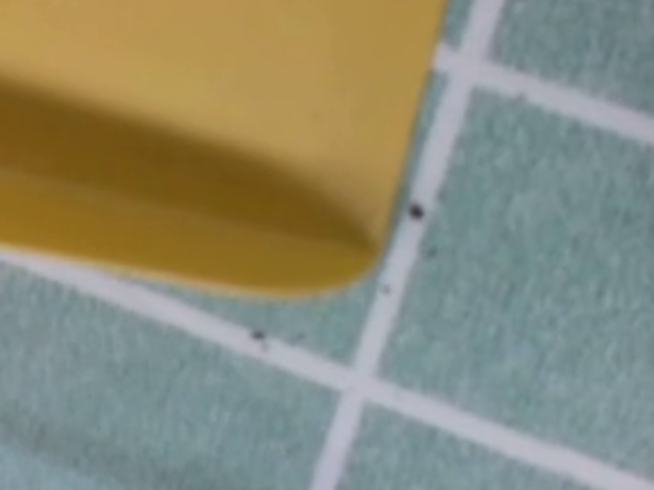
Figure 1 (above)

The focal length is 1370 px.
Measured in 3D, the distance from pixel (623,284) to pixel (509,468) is 0.03 metres.
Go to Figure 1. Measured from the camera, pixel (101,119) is 0.15 metres away.
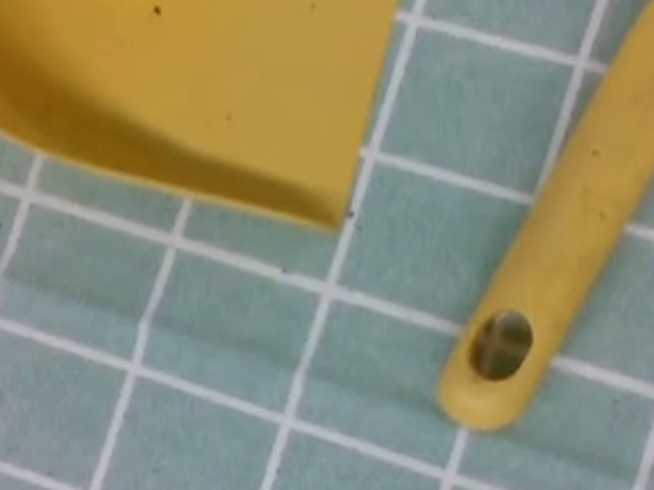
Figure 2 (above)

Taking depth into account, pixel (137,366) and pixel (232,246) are 0.05 metres apart.
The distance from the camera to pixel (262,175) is 0.40 metres.
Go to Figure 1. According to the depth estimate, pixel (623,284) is 0.15 metres from the camera.
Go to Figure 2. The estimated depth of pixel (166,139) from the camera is 0.40 metres.
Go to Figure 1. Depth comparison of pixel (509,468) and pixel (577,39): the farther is pixel (509,468).
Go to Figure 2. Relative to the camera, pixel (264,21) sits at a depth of 0.40 metres.
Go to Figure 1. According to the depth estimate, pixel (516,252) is 0.15 metres from the camera.
